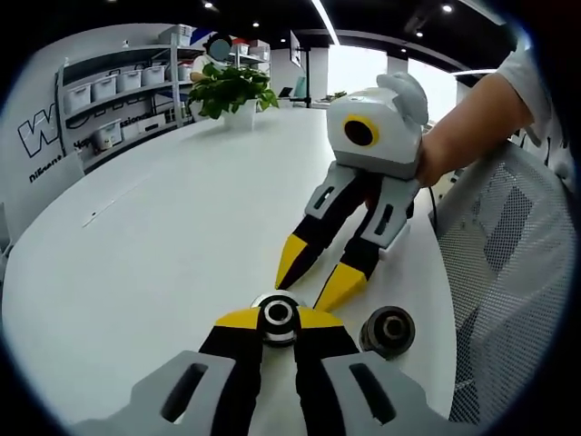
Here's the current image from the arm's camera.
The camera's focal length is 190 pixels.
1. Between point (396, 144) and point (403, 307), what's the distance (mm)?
136
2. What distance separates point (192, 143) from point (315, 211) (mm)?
610
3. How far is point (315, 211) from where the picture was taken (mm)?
164
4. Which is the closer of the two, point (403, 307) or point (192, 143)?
point (403, 307)
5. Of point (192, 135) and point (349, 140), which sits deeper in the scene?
point (192, 135)
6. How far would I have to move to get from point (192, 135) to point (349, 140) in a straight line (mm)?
816
